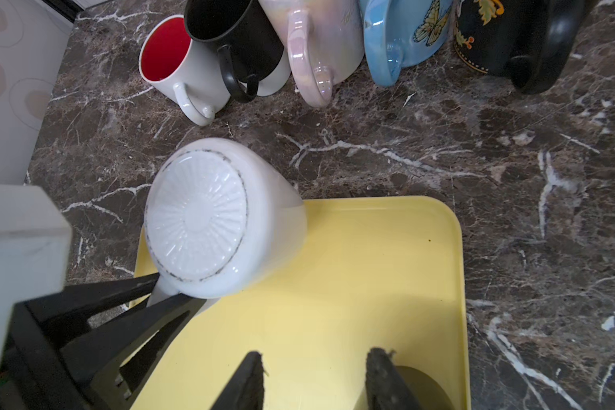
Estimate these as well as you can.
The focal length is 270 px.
Going from the bottom of the image toward the top, which do you get to later: the black mug at pixel 247,56 or the white mug at pixel 226,225? The black mug.
If depth is the z coordinate along the optical axis, pointing away from the lens, is the depth of the black mug at pixel 247,56 lower than that of the white mug at pixel 226,225? No.
Comparing closeness to the camera, which of these claims is accurate: the white mug at pixel 226,225 is nearer or the black mug at pixel 247,56 is nearer? The white mug is nearer.
